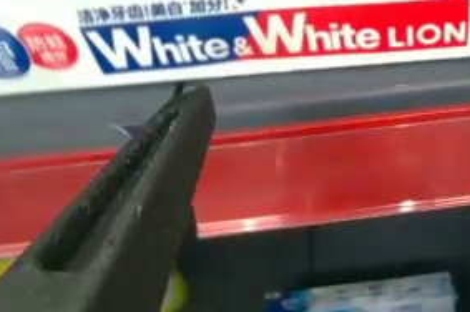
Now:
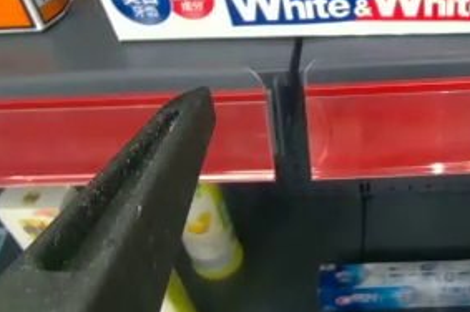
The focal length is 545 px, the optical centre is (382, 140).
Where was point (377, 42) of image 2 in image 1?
[263, 81]
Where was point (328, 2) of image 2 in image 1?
[203, 43]
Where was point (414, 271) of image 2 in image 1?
[362, 292]
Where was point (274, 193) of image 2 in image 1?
hidden
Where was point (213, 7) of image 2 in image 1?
[78, 56]
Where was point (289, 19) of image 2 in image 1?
[165, 63]
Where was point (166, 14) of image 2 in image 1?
[27, 66]
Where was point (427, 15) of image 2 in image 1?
[313, 50]
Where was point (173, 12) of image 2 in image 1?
[34, 64]
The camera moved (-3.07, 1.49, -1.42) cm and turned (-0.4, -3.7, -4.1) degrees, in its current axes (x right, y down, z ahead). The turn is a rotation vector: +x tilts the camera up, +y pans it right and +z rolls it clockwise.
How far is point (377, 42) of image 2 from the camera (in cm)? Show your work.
Same point in image 1: (263, 81)
Lens distortion: small
Without the rotation = (263, 81) rotated by (0.4, 3.7, 4.1) degrees = (304, 71)
Parallax in x = 304 − 377 = -73 px
Pixels from centre = 304 − 382 = -78 px
Depth = (focal length × move right − pixels from centre × move ahead) / parallax = (545 × (-3.07) − (-78) × (-1.42)) / (-73) = (-1673.15 − 110.76) / (-73) = -1783.91 / (-73) = 24.4 cm
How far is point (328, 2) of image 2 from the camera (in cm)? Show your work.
Same point in image 1: (203, 43)
Lens distortion: small
Without the rotation = (203, 43) rotated by (0.4, 3.7, 4.1) degrees = (248, 30)
Parallax in x = 248 − 328 = -80 px
Pixels from centre = 248 − 382 = -134 px
Depth = (focal length × move right − pixels from centre × move ahead) / parallax = (545 × (-3.07) − (-134) × (-1.42)) / (-80) = (-1673.15 − 190.28) / (-80) = -1863.43 / (-80) = 23.3 cm
